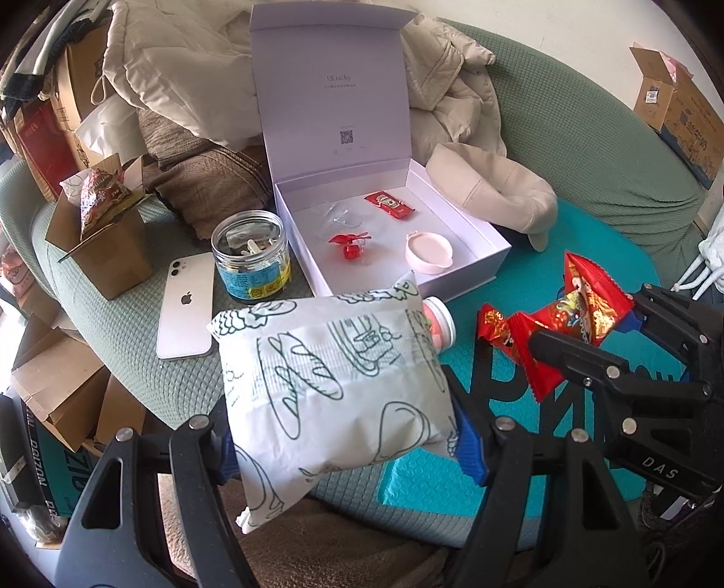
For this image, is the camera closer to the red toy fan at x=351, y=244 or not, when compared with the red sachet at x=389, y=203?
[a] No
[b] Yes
[b]
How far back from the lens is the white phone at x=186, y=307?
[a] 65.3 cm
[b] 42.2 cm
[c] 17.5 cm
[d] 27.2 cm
[d]
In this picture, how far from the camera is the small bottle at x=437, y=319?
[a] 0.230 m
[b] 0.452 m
[a]
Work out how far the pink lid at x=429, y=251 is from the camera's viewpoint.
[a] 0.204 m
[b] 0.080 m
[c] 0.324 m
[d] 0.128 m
[c]
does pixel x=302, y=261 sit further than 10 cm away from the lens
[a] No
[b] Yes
[b]
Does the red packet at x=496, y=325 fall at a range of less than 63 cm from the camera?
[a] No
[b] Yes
[b]
